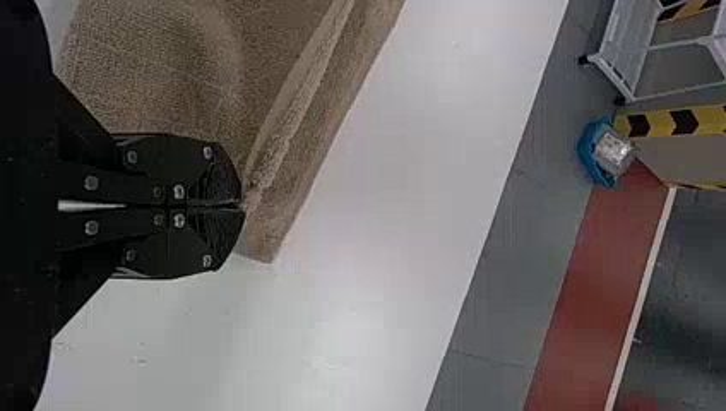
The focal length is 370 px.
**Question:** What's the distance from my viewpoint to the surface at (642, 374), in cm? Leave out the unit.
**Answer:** 253.4

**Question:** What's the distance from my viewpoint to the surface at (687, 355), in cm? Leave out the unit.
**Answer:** 290.5

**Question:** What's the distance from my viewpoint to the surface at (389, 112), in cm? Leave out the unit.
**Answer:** 31.9

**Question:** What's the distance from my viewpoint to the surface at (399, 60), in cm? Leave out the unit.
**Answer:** 31.9

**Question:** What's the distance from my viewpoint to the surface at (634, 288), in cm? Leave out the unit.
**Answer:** 232.8

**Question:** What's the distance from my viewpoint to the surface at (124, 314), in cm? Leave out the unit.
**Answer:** 23.3

